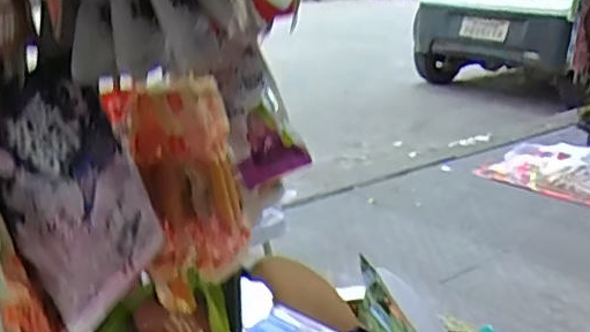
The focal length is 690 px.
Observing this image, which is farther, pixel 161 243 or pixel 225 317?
pixel 225 317

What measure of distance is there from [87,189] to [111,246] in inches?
1.61

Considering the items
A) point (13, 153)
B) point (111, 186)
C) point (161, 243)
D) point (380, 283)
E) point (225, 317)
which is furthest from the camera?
point (380, 283)

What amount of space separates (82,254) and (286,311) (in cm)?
73.0

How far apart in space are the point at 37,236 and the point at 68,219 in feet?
0.067

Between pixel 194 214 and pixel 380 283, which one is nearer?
pixel 194 214

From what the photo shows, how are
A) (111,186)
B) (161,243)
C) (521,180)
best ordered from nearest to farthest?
(111,186)
(161,243)
(521,180)

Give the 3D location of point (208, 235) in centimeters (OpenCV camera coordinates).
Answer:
(-6.7, 5.4, 53.4)

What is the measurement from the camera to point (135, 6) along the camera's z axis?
0.446 metres

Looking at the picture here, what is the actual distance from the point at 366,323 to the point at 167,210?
2.080 feet

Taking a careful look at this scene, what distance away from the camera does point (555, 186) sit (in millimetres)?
2561

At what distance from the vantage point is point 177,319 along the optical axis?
1.982ft

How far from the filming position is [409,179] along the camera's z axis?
2437 mm

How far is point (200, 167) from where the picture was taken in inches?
20.59

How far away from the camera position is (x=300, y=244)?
189.1 centimetres

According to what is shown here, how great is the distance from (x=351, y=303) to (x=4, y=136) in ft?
2.677

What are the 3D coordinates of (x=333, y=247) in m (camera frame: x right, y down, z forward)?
(0.105, 0.224, 1.895)

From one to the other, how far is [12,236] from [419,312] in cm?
65.7

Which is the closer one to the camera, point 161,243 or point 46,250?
point 46,250

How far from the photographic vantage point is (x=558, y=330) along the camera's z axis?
4.920 ft

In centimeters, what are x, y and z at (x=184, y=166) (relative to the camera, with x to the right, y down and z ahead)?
(-8.2, 0.0, 51.2)

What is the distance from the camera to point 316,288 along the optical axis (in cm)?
111.6

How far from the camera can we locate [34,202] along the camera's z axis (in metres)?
0.395
